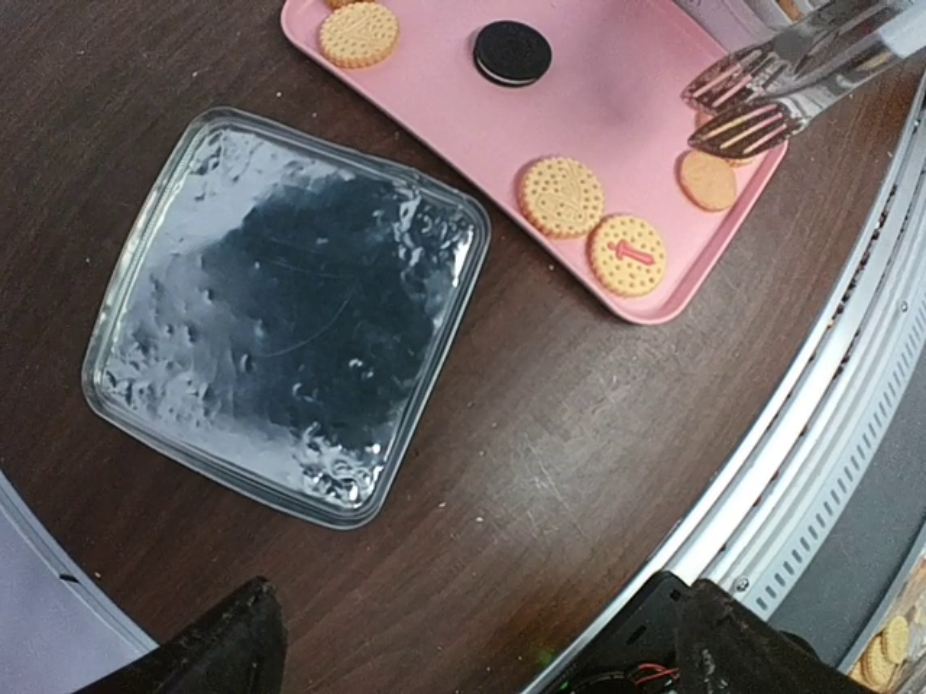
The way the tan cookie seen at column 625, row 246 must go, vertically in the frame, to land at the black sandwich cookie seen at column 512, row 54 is up.
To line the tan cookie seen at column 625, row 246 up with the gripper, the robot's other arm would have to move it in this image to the left.
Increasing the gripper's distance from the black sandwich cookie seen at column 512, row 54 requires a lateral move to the left.
